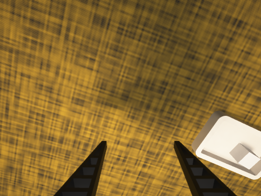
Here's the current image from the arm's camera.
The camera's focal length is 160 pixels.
Tell me how far into the scene the tray at column 227, row 143 sits, measured from the camera. Answer in a sentence.
Answer:
The photo places the tray at column 227, row 143 at a depth of 217 millimetres.
Estimate the distance from the camera to the cube at column 244, row 156. Answer in a sentence.
Answer:
Looking through the camera, the cube at column 244, row 156 is about 200 millimetres away.
How much distance lies between the cube at column 244, row 156 and the tray at column 227, row 143, point to point? Answer in a sentence.
Answer:
The 3D distance between the cube at column 244, row 156 and the tray at column 227, row 143 comes to 23 millimetres.
How far is the spot at pixel column 227, row 3 from me, looking through this camera? Answer in a sentence.
Answer:
In this image, the depth of the spot at pixel column 227, row 3 is roughly 166 millimetres.
Estimate how far the spot at pixel column 166, row 21 lies from the spot at pixel column 30, row 56 in the physical scene. Answer in a sentence.
Answer:
The 3D distance between the spot at pixel column 30, row 56 and the spot at pixel column 166, row 21 comes to 164 millimetres.
Depth of the spot at pixel column 168, row 22 from the viewer? Answer in a sentence.
Answer:
The estimated depth of the spot at pixel column 168, row 22 from the camera is 173 millimetres.
is the camera less than 120 millimetres away from the spot at pixel column 30, row 56
True or false?
Answer:
false
